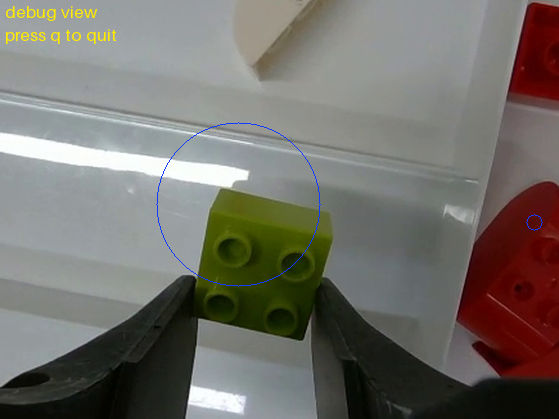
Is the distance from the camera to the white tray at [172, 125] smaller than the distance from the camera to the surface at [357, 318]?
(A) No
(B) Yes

A

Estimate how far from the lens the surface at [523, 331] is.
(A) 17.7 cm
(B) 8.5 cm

A

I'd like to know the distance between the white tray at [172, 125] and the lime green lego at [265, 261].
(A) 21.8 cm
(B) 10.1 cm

B

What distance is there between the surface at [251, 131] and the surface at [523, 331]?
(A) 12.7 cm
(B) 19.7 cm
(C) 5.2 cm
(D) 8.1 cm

A

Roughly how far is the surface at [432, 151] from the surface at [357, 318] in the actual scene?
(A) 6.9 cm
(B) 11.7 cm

B

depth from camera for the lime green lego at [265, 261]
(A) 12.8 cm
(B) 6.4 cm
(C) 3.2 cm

A

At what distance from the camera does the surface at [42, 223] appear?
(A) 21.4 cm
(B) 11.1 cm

A

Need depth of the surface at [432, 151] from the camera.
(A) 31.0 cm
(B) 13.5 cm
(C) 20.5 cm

C

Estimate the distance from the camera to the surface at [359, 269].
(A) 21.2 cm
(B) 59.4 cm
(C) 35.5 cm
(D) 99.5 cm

A

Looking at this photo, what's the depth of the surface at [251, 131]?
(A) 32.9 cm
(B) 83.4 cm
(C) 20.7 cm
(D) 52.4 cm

C

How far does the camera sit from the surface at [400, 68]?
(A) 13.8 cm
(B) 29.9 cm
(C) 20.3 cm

C

